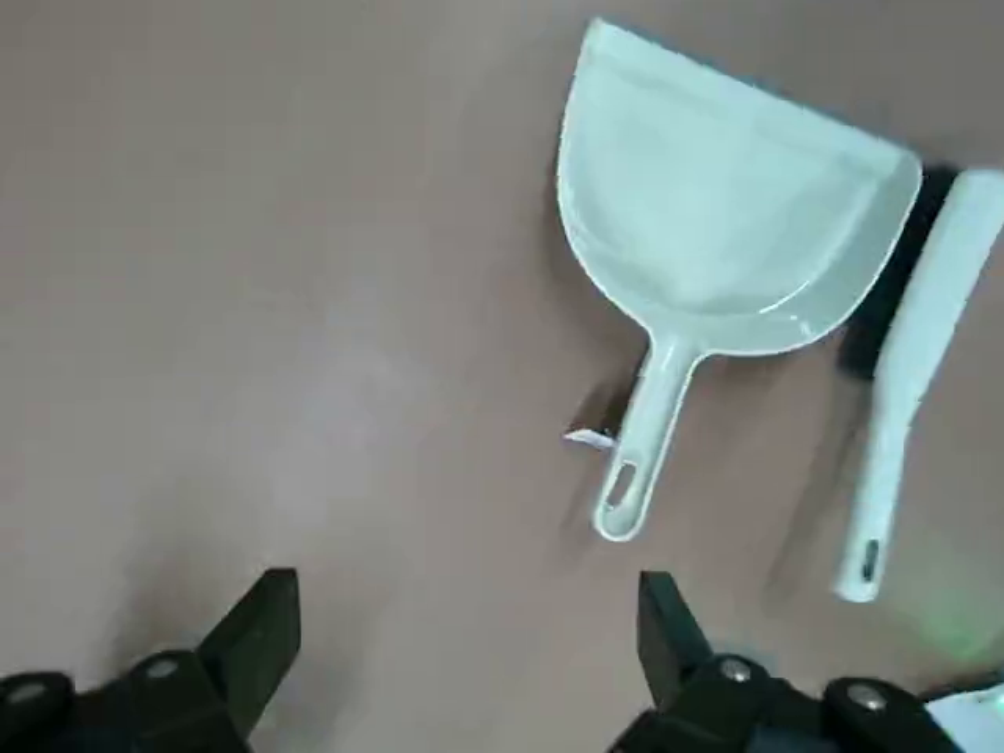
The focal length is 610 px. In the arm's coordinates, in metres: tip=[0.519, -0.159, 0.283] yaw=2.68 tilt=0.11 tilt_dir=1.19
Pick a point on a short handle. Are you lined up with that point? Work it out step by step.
Short handle: pixel (647, 430)
Spot straight below the gripper: (496, 360)
Offset right in the picture ≈ 0.097 m
Offset up in the picture ≈ -0.035 m
Picture right, in the arm's axes = (cos(yaw), sin(yaw)) = (cos(2.68), sin(2.68)) = (-0.895, 0.445)
Picture up, in the arm's axes = (-sin(yaw), cos(yaw)) = (-0.445, -0.895)
Move = offset right · picture right + offset up · picture up = 0.097 · (-0.895, 0.445) + (-0.035) · (-0.445, -0.895) = (-0.071, 0.074) m
Goal = tip + move = (0.519, -0.159) + (-0.071, 0.074) = (0.448, -0.085) m
Length of the move = √((-0.071)² + 0.074²) = 0.103 m
Lined up (within 0.02 m)? 0.103 ≥ 0.02, so no
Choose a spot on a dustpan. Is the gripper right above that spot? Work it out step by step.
Dustpan: pixel (733, 215)
Spot straight below the gripper: (496, 360)
Offset right in the picture ≈ 0.161 m
Offset up in the picture ≈ 0.099 m
Picture right, in the arm's axes = (cos(yaw), sin(yaw)) = (cos(2.68), sin(2.68)) = (-0.895, 0.445)
Picture up, in the arm's axes = (-sin(yaw), cos(yaw)) = (-0.445, -0.895)
Move = offset right · picture right + offset up · picture up = 0.161 · (-0.895, 0.445) + 0.099 · (-0.445, -0.895) = (-0.188, -0.017) m
Goal = tip + move = (0.519, -0.159) + (-0.188, -0.017) = (0.331, -0.176) m
Length of the move = √((-0.188)² + (-0.017)²) = 0.189 m
Lined up (within 0.02 m)? 0.189 ≥ 0.02, so no
